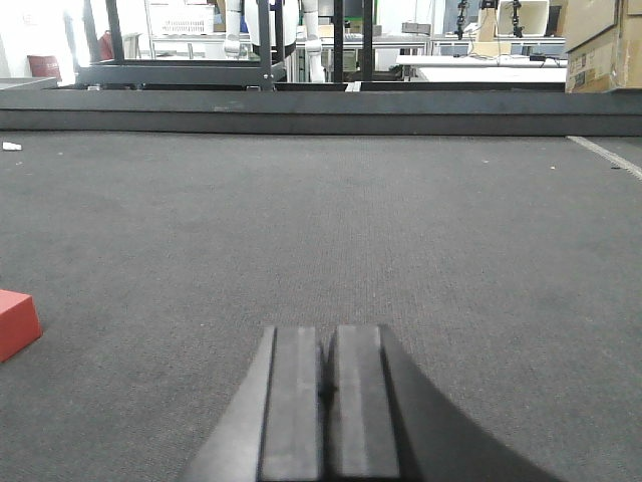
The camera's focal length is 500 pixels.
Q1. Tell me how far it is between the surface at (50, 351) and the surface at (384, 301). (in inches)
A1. 9.9 inches

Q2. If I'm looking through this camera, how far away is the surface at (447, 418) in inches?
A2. 3.1 inches

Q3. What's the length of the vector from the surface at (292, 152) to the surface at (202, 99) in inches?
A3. 9.6 inches

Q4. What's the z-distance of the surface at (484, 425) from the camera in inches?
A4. 11.4 inches

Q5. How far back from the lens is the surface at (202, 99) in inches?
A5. 38.1 inches

